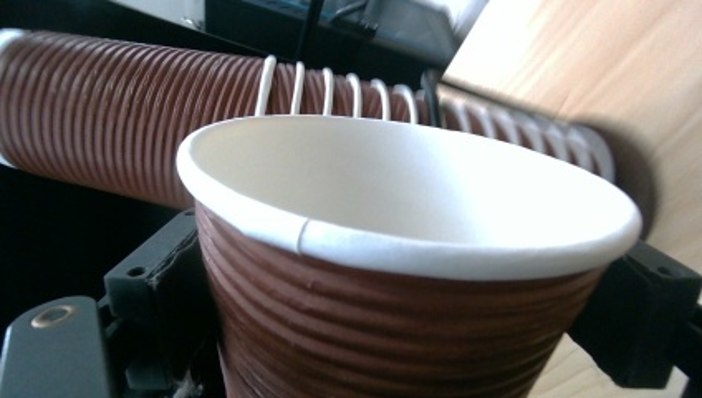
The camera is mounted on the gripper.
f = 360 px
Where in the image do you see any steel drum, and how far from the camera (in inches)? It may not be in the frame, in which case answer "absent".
absent

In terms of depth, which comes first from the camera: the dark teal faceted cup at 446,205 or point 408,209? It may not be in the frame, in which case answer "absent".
absent

